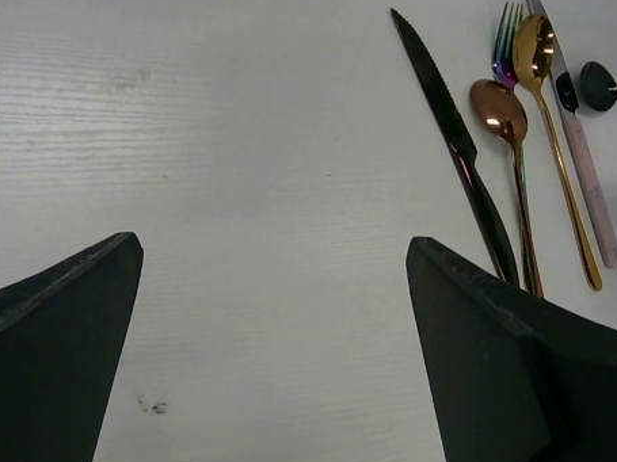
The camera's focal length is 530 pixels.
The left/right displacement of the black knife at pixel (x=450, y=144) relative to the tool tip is 11.4 centimeters to the right.
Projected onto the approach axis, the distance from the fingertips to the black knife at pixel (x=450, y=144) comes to 17.4 centimeters.
